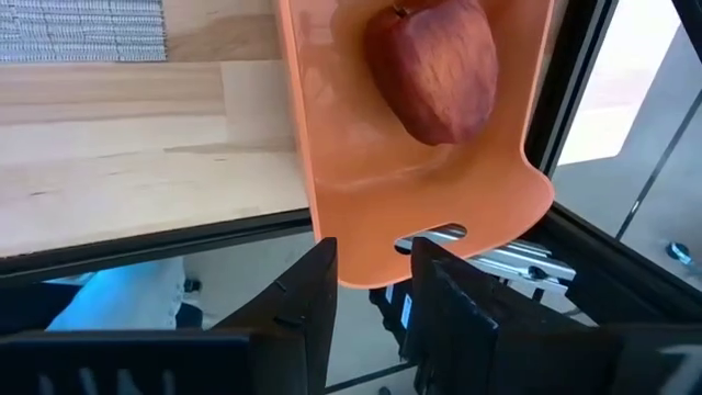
**Question:** Tell me the distance from the viewpoint to pixel [565, 140]. Tell me briefly.
**Answer:** 31.4 cm, roughly.

**Question:** Depth reading at pixel [403, 100]? Answer in a sentence.
**Answer:** Its depth is about 19.8 cm.

**Question:** How far are pixel [403, 100] and pixel [567, 51] from each other? Tell me briefly.
**Answer:** 16.3 cm or so.

**Question:** Depth to pixel [207, 33], please. Answer in a sentence.
**Answer:** The depth is 18.6 cm.

